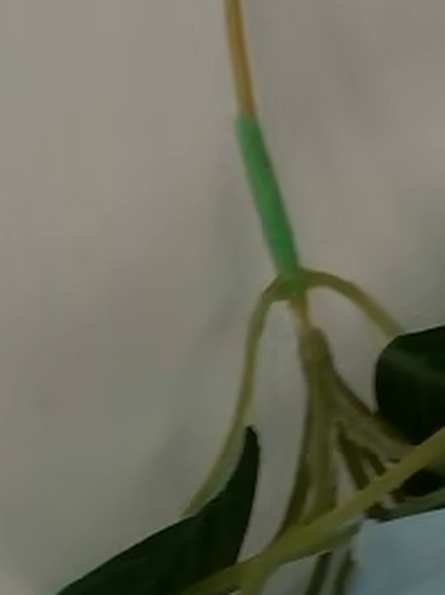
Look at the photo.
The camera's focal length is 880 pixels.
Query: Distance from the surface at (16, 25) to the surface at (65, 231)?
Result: 1.8 inches.
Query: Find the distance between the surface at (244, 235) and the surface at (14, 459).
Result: 2.3 inches.
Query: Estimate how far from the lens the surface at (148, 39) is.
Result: 6.8 inches.
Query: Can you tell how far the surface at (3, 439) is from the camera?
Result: 6.6 inches.
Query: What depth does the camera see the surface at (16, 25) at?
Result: 7.3 inches.
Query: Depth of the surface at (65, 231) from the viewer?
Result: 6.7 inches.
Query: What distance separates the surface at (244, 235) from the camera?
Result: 6.2 inches.
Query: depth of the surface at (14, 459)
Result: 6.5 inches.
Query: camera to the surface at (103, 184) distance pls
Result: 6.7 inches.
